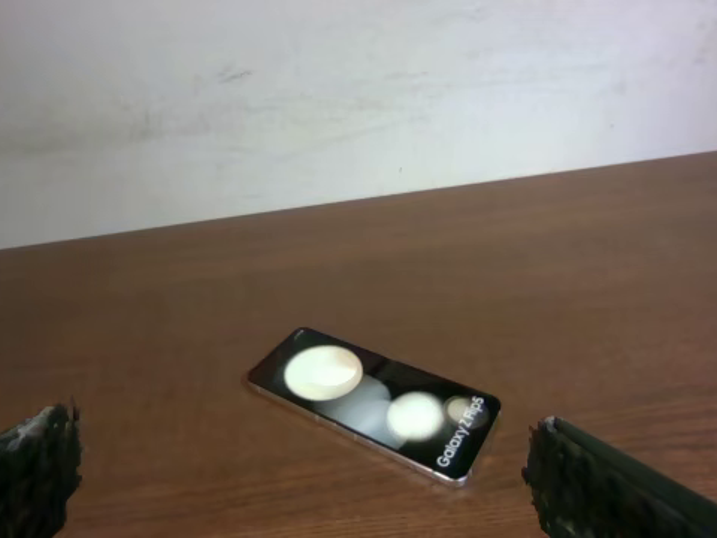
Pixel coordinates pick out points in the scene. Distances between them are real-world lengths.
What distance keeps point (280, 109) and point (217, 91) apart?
74mm

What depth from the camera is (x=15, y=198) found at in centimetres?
56.3

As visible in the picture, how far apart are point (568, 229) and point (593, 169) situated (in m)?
0.176

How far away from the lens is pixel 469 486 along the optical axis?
10.78 inches

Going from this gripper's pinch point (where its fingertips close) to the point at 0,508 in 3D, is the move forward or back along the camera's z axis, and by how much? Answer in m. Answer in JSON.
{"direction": "back", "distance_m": 0.027}

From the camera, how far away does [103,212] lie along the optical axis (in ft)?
1.933

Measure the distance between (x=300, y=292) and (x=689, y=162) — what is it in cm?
52.4

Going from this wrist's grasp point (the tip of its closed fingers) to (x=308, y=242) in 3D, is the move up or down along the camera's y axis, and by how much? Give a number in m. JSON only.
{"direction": "up", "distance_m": 0.063}

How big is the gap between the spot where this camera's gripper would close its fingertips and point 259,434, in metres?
0.237

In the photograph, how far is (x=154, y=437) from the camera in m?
0.315

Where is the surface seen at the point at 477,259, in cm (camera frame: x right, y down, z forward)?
(11.3, -0.9, 48.1)

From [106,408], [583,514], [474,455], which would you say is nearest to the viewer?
[583,514]

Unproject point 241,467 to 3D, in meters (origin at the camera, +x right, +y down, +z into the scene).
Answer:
(-0.072, 0.122, 0.292)

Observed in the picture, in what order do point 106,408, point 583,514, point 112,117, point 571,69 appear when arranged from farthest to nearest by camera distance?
1. point 571,69
2. point 112,117
3. point 106,408
4. point 583,514

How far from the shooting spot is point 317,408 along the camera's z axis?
0.321 m

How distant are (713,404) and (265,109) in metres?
0.487

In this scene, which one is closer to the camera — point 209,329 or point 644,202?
point 209,329

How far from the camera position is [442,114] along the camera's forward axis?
58.9 centimetres

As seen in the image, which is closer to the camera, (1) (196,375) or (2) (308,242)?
(1) (196,375)

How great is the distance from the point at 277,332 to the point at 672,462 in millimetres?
276

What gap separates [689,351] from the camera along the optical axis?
1.160 ft

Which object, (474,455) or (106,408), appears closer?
(474,455)

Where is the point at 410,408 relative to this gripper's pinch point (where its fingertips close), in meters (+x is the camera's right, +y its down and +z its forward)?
(0.042, 0.056, 0.220)

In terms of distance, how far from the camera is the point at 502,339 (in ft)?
1.237

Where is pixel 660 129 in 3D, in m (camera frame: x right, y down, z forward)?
(0.373, -0.173, 0.635)

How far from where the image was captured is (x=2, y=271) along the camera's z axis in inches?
21.31

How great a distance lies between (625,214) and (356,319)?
12.65 inches
